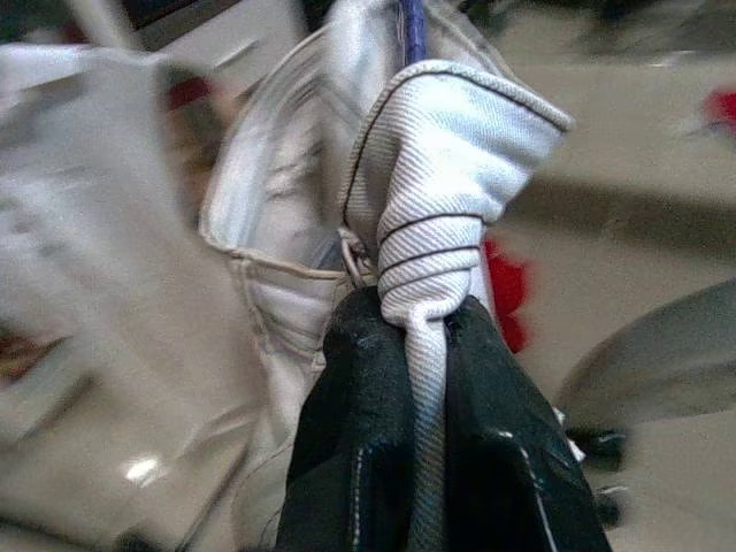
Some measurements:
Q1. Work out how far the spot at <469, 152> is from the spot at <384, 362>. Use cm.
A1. Approx. 4.2 cm

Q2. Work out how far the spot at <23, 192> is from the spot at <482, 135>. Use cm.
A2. Approx. 50.9 cm

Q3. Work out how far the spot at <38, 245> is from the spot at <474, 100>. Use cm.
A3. Approx. 54.0 cm

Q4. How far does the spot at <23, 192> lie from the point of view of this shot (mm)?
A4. Approx. 443 mm

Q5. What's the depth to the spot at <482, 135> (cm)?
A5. Approx. 8.5 cm

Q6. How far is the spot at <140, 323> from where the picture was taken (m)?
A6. Approx. 0.583 m

